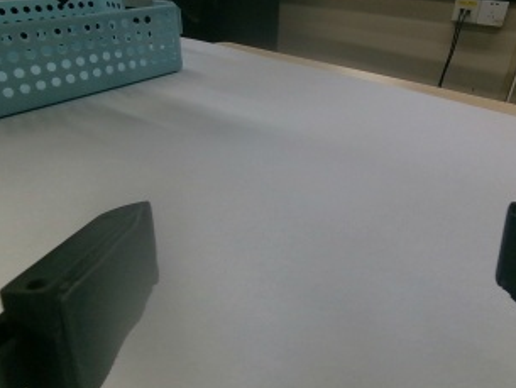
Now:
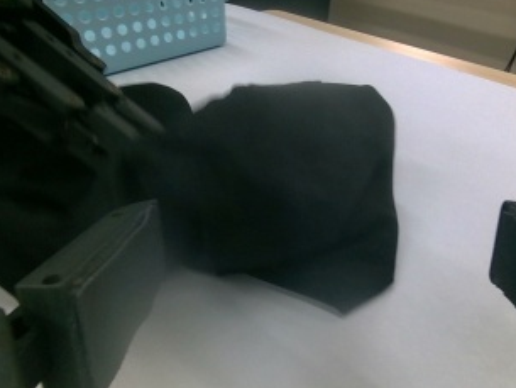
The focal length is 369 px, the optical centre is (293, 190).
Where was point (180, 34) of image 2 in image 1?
[139, 62]
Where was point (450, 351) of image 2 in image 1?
[349, 255]
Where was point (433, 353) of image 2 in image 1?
[337, 256]
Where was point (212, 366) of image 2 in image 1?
[184, 276]
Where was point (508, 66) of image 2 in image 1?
[439, 84]
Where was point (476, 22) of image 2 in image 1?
[408, 48]
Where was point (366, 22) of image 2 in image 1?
[312, 51]
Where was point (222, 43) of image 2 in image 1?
[178, 69]
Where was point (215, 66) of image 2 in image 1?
[174, 88]
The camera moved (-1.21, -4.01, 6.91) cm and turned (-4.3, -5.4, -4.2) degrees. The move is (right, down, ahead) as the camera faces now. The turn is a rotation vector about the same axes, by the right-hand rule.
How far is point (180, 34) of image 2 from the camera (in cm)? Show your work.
In image 1: (139, 62)
Lens distortion: small
With the camera's turn undone = (139, 62) rotated by (4.3, 5.4, 4.2) degrees = (185, 25)
Shift in y = 25 - 34 = -9 px, too small to triangulate
Depth ≈ 38.3 cm
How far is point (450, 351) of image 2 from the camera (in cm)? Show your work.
In image 1: (349, 255)
Lens distortion: small
With the camera's turn undone = (349, 255) rotated by (4.3, 5.4, 4.2) degrees = (380, 233)
Shift in y = 233 - 351 = -118 px
Pixels from centre = 233 - 190 = 43 px
Depth = (focal length · move down - pixels from centre · move ahead) / shift = (369 · (-4.01) - 43 · 6.91) / (-118) = (-1479.69 - 297.13) / (-118) = -1776.82 / (-118) = 15.1 cm
